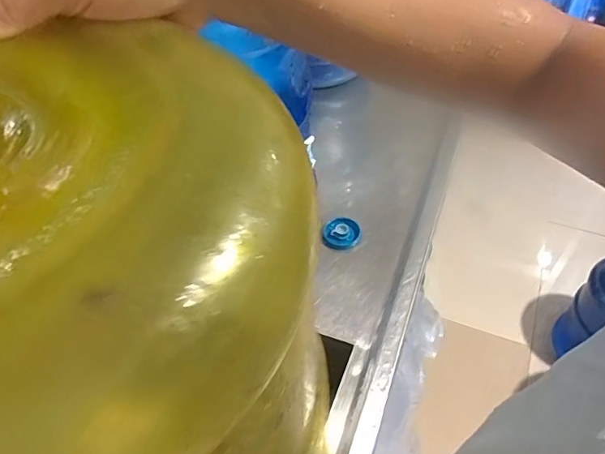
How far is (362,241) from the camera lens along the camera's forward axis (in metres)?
0.723

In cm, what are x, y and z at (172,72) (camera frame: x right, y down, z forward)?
(-5.1, -6.2, 19.2)

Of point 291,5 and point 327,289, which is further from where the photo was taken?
point 327,289

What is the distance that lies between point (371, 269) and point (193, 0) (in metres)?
0.523

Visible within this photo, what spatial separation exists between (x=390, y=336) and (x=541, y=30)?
422 millimetres

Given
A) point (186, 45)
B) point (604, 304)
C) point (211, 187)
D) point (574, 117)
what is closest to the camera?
point (211, 187)

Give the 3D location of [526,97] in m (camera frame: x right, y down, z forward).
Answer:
(0.141, -0.081, 0.280)

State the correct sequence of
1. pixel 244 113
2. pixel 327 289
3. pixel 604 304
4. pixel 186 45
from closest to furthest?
pixel 244 113 → pixel 186 45 → pixel 327 289 → pixel 604 304

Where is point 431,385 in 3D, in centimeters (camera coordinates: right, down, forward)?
(42.2, 51.1, 146.6)

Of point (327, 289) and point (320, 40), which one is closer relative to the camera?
point (320, 40)

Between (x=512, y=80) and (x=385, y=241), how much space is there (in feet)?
1.517

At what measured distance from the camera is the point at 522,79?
276mm

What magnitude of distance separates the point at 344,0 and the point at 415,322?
83.3 centimetres

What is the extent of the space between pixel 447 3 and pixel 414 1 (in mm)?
20

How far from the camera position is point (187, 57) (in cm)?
21.3

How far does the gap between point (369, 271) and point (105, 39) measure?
539 mm

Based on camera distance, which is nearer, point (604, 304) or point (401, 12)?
point (401, 12)

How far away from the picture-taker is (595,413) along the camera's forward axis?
24.8cm

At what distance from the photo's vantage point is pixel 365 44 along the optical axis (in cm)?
26.6

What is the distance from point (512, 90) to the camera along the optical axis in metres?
0.281

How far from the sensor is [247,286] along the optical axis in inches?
5.51

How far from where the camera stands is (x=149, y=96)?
181 millimetres

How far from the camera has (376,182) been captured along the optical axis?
77.3cm
